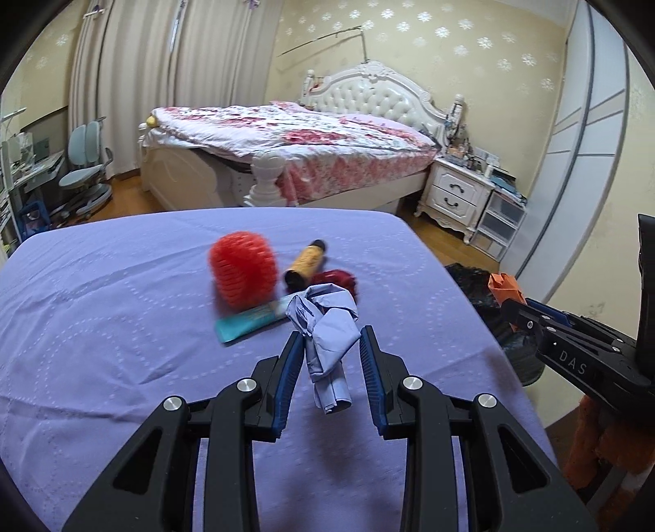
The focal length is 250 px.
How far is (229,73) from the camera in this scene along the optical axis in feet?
6.871

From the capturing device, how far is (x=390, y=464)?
126 mm

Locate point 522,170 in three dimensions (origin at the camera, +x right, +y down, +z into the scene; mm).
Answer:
(1717, -930, 1598)

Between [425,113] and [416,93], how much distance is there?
22.7 centimetres

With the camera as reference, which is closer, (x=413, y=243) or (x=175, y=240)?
(x=175, y=240)

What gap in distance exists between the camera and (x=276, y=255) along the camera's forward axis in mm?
276

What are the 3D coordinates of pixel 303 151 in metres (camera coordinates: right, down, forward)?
(-0.086, -0.420, 0.779)

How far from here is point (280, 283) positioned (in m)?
0.242

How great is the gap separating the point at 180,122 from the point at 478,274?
1479 millimetres

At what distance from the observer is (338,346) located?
0.387 ft

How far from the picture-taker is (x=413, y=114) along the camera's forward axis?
6.368 feet

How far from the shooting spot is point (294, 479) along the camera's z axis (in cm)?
11.2

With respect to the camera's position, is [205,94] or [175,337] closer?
[175,337]

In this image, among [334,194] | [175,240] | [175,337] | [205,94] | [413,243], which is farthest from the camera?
[205,94]

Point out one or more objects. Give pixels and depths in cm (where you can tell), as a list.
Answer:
- teal wrapper [250, 321]: 19.4 cm
- crumpled lilac paper wad [330, 323]: 12.8 cm
- red foam net [242, 268]
- black cap [295, 279]: 23.0 cm
- dark red crumpled scrap [338, 280]

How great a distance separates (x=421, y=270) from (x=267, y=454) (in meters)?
0.255

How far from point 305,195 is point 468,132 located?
194.4 cm

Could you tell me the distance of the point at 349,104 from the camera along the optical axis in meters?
2.265
